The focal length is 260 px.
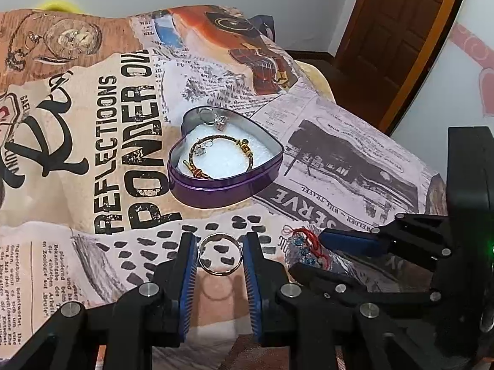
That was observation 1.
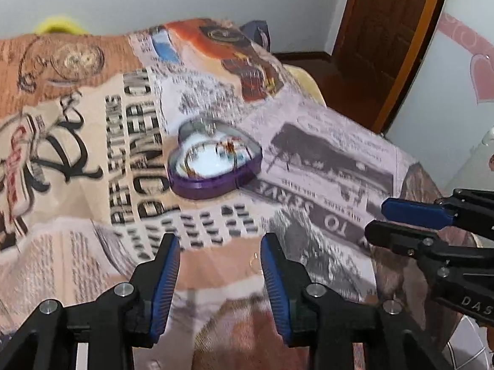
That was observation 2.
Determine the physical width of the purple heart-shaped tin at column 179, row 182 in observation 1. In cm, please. 9.4 cm.
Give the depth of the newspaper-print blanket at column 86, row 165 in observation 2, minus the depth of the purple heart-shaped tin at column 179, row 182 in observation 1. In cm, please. 7.1 cm.
